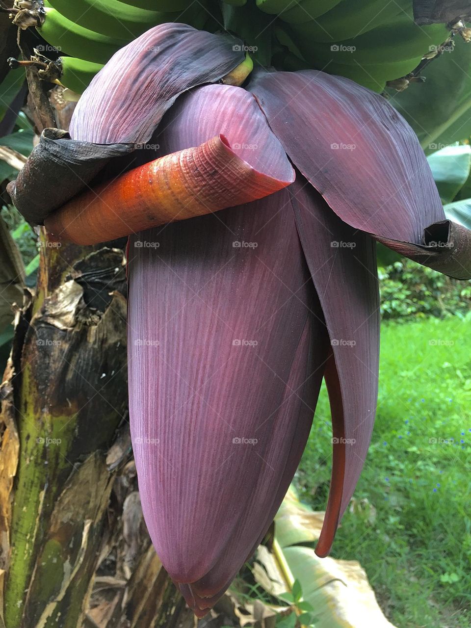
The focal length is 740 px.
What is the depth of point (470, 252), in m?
0.482
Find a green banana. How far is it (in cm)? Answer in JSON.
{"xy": [374, 44], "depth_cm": 57.6}
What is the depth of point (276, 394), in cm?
48.2
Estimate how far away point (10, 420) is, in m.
0.707
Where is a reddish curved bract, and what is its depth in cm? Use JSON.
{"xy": [165, 193], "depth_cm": 44.1}
